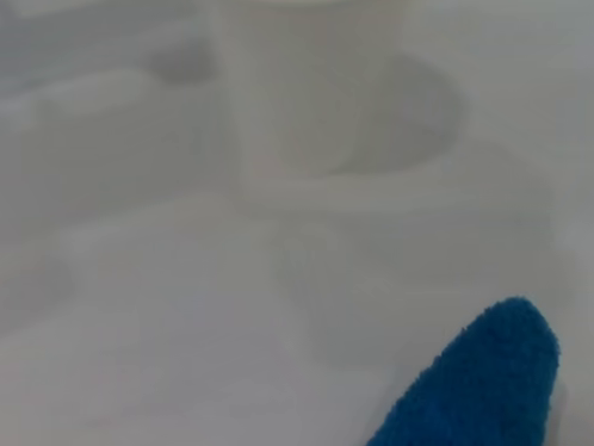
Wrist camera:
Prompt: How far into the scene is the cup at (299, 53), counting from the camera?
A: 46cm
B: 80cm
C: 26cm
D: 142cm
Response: C

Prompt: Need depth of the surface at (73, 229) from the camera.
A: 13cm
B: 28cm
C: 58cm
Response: B

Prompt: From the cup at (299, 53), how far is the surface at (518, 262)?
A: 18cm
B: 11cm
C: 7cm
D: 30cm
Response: B

